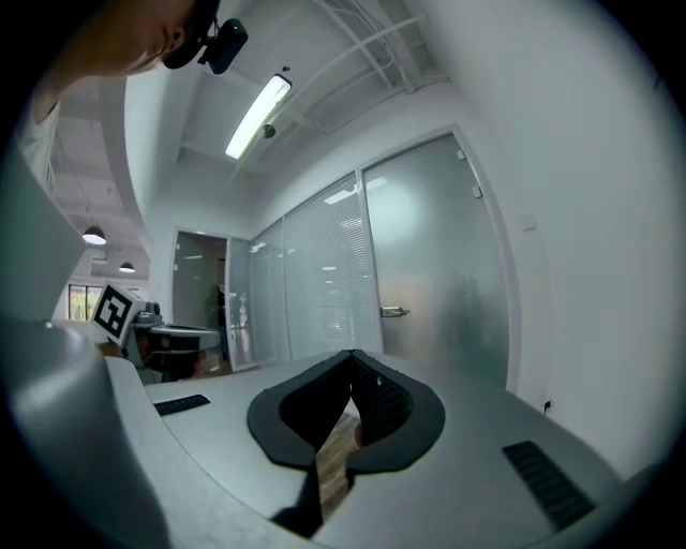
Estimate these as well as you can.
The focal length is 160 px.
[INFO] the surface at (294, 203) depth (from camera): 176.9 cm
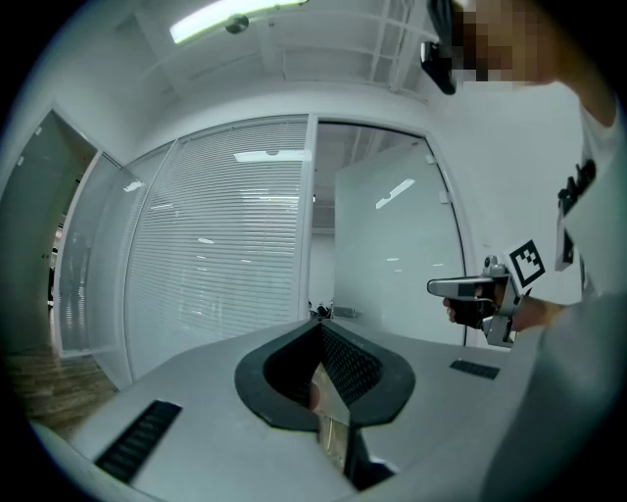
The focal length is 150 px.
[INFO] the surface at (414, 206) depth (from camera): 65.0 cm
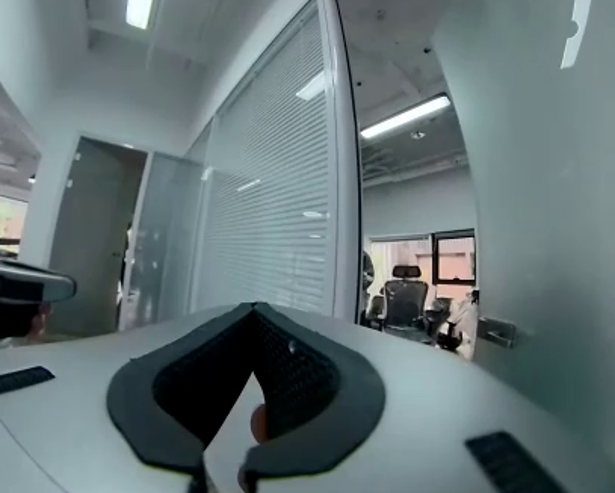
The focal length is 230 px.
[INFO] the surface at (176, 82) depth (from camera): 189.5 cm
